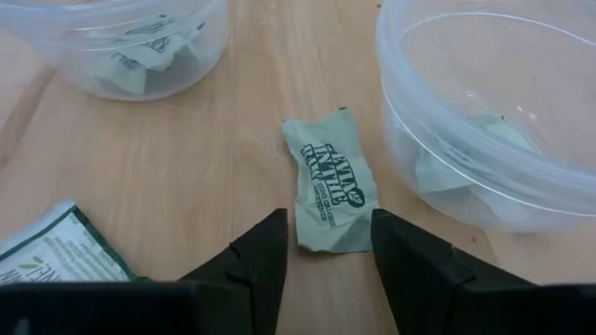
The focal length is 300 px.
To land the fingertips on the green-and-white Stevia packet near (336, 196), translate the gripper 4mm to the right, 5mm up and 9mm forward.
